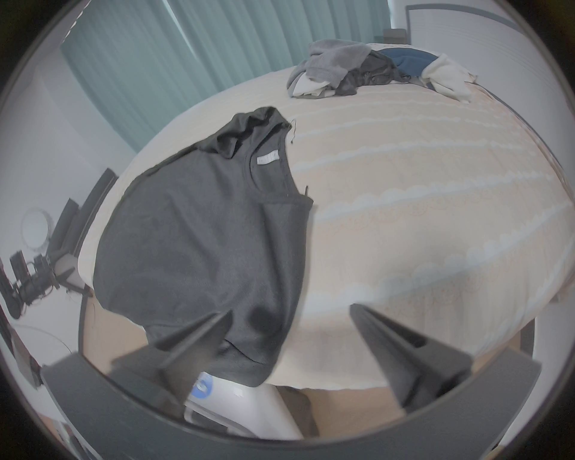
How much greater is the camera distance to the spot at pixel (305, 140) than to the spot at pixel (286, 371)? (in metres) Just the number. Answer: 0.116
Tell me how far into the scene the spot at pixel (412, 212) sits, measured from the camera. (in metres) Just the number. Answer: 0.117
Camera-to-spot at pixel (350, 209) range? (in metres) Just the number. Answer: 0.137
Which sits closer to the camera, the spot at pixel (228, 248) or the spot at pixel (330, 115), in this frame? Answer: spot at pixel (228, 248)
